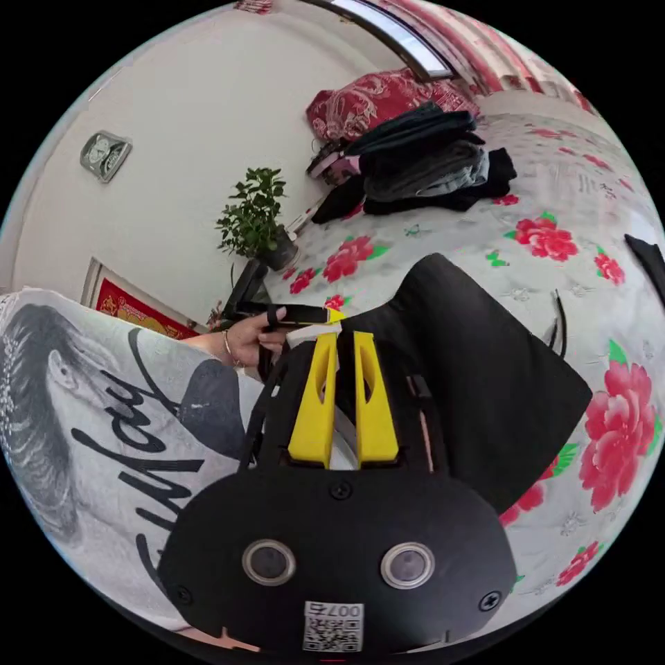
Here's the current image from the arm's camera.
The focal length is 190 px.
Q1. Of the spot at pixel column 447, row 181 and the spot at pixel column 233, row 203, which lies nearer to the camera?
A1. The spot at pixel column 447, row 181

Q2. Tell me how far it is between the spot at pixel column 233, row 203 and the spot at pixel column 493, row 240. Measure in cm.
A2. 168.0 centimetres

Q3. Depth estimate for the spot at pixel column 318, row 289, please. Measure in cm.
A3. 80.5 centimetres

